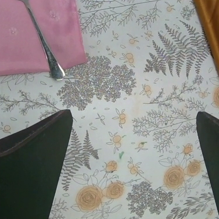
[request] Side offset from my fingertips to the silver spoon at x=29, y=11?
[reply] Left by 144mm.
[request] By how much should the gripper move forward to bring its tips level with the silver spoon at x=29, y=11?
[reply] 196mm.
